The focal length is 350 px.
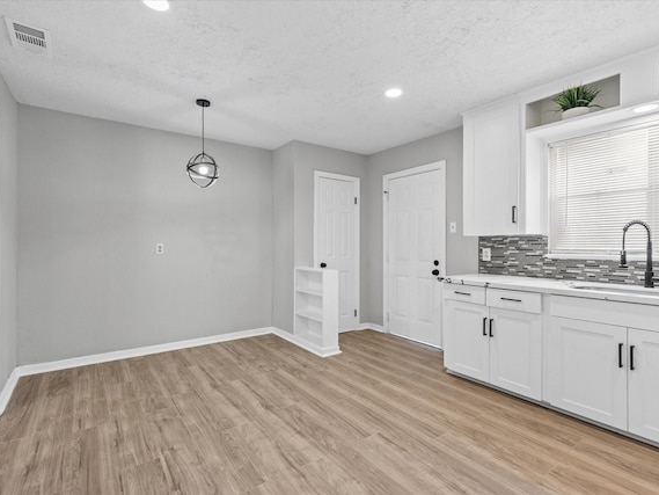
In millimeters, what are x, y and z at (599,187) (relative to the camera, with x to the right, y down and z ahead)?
(2283, -510, 3001)

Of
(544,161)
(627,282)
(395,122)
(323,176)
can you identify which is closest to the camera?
(627,282)

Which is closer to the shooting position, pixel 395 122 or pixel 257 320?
pixel 395 122

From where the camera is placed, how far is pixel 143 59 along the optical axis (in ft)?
8.50

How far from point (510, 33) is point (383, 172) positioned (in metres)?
2.80

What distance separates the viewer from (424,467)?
2013 millimetres

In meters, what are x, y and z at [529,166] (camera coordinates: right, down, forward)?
(1.79, -0.72, 3.16)

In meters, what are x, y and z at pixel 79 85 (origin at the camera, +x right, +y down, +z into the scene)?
(-2.14, -1.39, 2.99)

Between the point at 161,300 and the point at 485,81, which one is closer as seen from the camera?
the point at 485,81

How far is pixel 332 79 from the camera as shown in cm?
290

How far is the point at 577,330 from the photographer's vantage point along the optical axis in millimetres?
2517

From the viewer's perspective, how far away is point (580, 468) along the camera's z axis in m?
2.00

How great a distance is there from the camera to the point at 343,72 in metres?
2.78

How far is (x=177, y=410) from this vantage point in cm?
269

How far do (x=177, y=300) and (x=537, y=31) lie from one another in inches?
167

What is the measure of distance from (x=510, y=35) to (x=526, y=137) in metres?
1.08

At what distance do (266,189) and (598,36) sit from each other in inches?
149

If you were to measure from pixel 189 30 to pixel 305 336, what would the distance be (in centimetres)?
337

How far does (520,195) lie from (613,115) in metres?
0.84

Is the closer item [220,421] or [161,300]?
[220,421]

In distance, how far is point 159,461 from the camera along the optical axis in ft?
6.78

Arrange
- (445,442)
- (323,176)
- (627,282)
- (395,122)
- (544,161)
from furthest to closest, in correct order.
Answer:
(323,176)
(395,122)
(544,161)
(627,282)
(445,442)

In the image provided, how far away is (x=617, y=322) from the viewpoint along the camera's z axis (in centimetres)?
232
